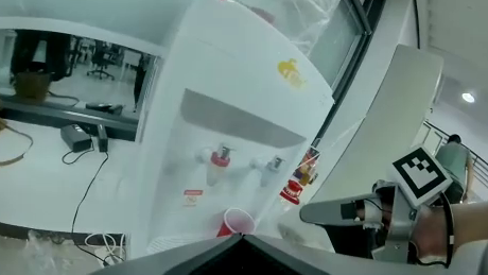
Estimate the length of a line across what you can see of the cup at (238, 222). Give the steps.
True span: about 7.1 cm
Endpoints: (223, 222), (254, 222)
Span in the image = 254 - 223 = 31 px
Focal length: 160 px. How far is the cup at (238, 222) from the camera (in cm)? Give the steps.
Distance = focal length * true span / span in the image = 160 * 7.1 / 31 = 36.6 cm
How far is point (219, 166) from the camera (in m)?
0.205
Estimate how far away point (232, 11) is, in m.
0.126
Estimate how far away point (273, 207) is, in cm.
70.3
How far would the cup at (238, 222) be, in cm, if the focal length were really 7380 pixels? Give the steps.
Distance = focal length * true span / span in the image = 7380 * 7.1 / 31 = 1690.3 cm
